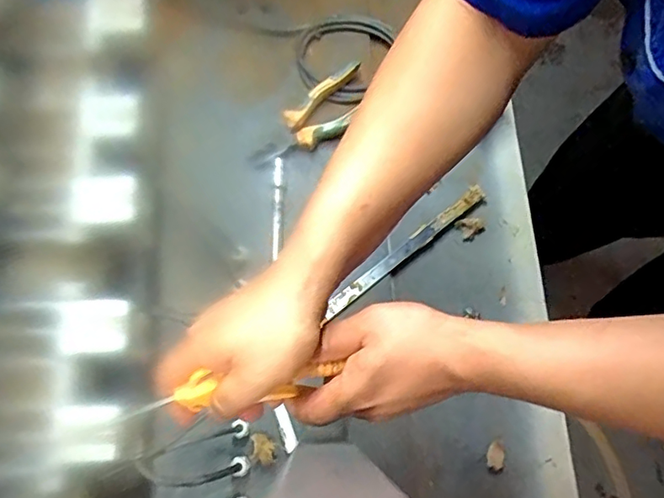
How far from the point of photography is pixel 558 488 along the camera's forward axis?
61.6cm

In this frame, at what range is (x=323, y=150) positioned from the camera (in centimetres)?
70.5

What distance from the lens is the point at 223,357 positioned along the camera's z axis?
35.0 cm

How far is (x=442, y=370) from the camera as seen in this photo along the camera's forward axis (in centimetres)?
36.4

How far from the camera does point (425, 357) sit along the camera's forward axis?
364 millimetres

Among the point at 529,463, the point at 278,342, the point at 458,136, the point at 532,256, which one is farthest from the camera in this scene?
the point at 532,256

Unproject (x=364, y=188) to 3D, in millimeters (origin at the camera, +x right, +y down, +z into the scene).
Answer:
(23, -41, 372)

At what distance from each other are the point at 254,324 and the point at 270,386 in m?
0.042

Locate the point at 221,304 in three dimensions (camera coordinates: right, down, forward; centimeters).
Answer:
(-7.7, 3.9, 37.7)

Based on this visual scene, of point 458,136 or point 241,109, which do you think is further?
point 241,109

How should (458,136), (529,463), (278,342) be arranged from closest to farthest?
(278,342) < (458,136) < (529,463)

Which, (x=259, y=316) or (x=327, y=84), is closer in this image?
(x=259, y=316)

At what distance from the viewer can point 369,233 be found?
1.256 ft

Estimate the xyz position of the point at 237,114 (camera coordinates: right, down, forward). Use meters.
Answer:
(-0.122, -0.173, 0.698)

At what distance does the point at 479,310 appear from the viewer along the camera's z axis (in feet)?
2.214

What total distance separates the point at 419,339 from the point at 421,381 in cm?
2.9

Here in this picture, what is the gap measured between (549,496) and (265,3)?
73.5cm

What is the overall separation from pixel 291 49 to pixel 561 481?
2.108ft

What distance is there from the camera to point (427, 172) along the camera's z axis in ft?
1.269

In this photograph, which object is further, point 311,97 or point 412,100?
point 311,97

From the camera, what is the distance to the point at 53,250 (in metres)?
0.593

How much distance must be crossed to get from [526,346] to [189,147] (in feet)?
1.554

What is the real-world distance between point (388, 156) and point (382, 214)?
41 mm
